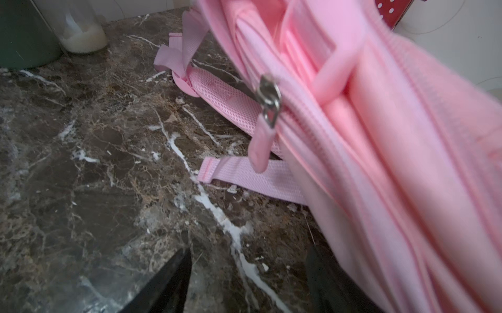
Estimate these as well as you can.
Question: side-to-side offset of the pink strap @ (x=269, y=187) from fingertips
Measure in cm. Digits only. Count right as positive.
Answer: 1.9

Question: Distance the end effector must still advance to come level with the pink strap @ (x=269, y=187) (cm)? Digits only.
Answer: 8.4

